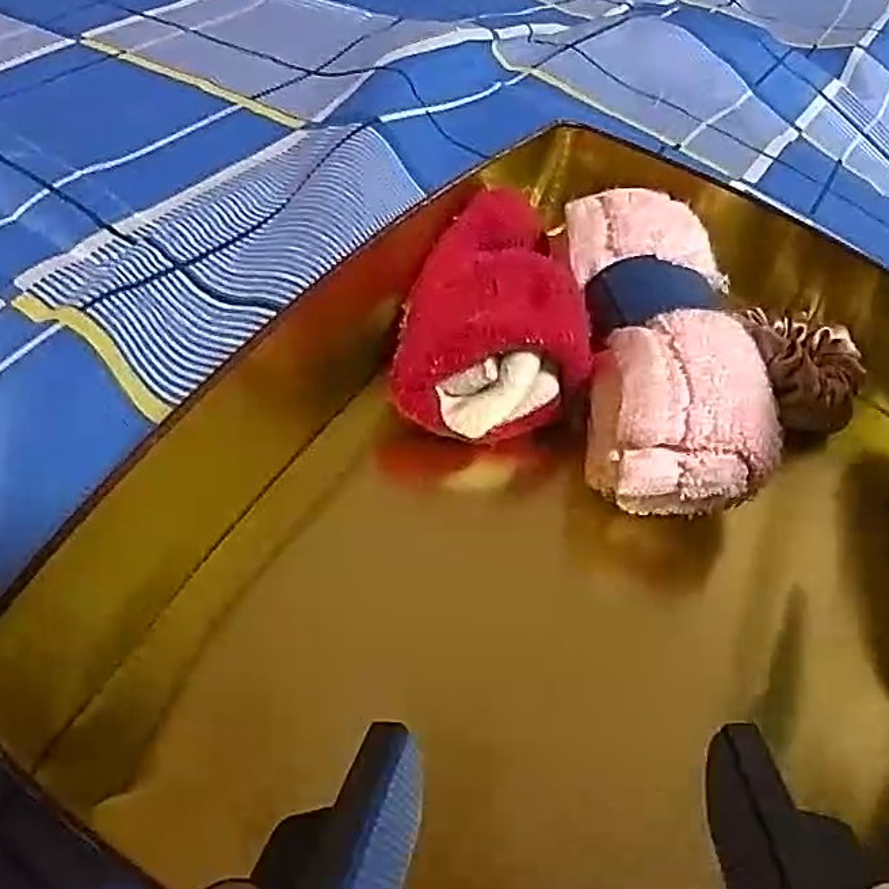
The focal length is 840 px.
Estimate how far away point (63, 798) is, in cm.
14.0
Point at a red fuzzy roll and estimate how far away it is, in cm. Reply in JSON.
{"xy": [493, 321], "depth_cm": 22.4}
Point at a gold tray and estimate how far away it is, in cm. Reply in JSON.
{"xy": [202, 443], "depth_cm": 15.8}
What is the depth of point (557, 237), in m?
0.259
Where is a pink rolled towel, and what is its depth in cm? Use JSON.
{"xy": [676, 376], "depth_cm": 21.1}
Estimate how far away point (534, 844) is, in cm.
16.8
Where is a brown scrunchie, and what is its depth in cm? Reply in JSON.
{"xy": [812, 369], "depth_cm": 27.0}
